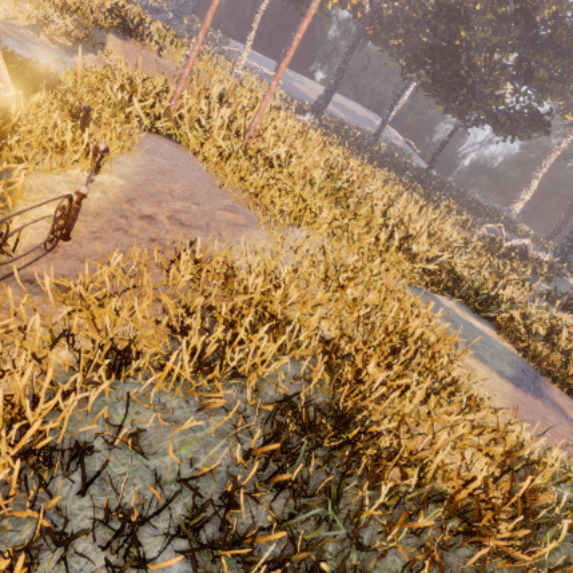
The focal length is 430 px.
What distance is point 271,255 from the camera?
262 inches

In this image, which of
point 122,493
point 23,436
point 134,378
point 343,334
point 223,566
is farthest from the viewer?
point 343,334

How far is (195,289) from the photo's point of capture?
5112 mm

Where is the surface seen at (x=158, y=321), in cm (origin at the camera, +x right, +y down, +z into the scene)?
(-137, 39, 450)

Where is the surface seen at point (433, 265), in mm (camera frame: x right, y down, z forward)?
(3847, -487, 11548)

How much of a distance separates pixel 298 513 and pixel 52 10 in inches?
919

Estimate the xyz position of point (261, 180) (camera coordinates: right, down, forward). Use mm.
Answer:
(-573, -2226, 9637)

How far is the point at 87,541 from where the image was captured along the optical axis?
2.57 m

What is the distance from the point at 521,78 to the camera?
36.2 meters

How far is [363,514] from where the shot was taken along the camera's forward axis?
312 cm

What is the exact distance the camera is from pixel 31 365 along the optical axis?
3.37 meters

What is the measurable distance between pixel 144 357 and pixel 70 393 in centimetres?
67

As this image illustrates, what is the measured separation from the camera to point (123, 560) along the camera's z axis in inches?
91.1

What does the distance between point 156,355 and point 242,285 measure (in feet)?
4.57

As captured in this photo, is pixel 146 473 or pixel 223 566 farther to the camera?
pixel 146 473

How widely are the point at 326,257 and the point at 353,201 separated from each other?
6066mm

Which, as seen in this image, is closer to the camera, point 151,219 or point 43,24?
point 151,219

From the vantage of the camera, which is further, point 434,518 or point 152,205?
point 152,205

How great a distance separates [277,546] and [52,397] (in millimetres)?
2184

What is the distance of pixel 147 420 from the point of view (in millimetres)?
3495

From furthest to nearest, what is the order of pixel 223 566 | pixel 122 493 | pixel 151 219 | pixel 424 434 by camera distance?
pixel 151 219 > pixel 424 434 > pixel 122 493 > pixel 223 566

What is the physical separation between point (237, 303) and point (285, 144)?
929 cm

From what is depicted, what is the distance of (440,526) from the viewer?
3411mm
